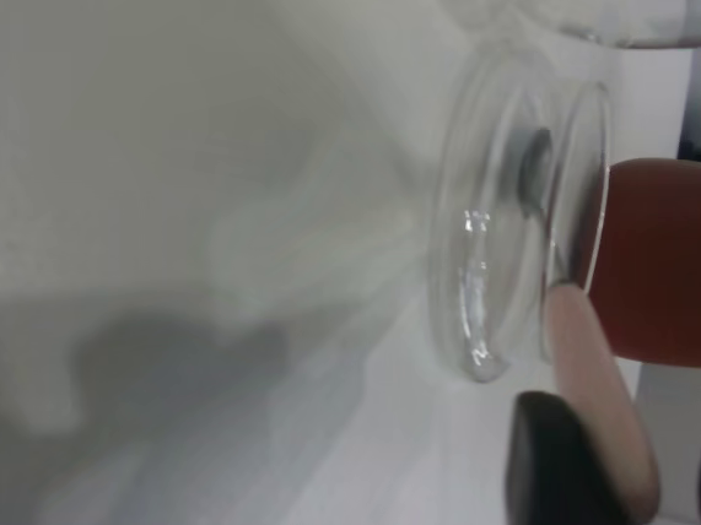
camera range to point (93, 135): 83 millimetres
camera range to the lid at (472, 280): 213 millimetres
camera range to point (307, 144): 123 millimetres
